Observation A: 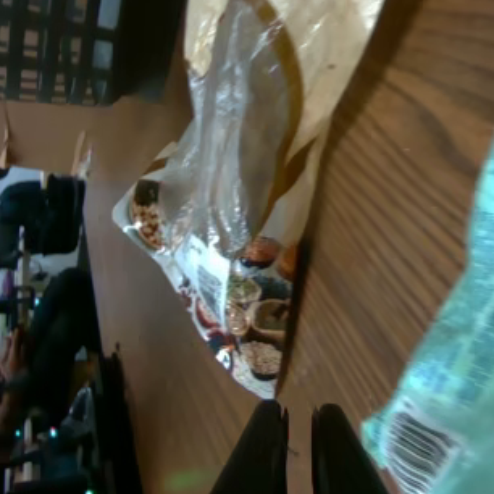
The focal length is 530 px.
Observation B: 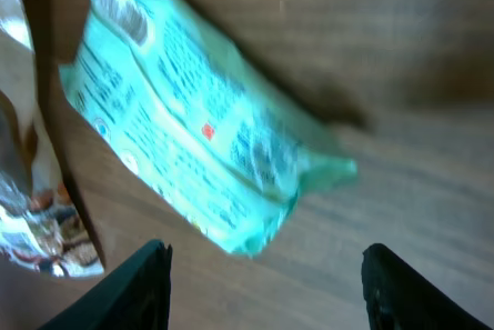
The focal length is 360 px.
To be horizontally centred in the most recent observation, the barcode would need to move right.
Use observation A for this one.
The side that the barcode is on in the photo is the right.
